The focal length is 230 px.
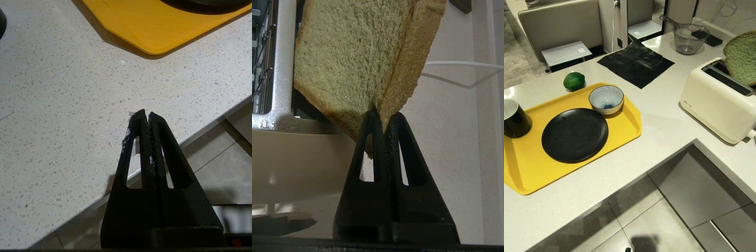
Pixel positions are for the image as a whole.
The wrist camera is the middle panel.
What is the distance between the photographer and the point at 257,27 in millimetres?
202

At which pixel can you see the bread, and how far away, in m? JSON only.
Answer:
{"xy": [353, 52], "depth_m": 0.123}

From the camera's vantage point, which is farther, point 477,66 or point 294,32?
point 477,66

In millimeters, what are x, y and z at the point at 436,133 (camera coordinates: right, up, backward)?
(118, -16, -480)

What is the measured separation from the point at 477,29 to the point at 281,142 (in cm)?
64.0

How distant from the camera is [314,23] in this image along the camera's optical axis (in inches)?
5.52

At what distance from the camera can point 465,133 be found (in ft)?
1.772

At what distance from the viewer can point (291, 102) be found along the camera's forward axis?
5.68 inches

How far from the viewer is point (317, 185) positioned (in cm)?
14.3

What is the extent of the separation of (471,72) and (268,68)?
0.550 m

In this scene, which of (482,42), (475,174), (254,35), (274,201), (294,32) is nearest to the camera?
(274,201)

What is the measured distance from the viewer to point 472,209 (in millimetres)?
516

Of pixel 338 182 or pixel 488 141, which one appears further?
pixel 488 141

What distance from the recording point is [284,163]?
0.131m

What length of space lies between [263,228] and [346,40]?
0.407ft

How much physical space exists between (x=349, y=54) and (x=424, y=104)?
364 millimetres

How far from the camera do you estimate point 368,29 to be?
0.116m

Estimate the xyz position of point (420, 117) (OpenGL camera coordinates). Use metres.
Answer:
(0.082, 0.018, -0.458)
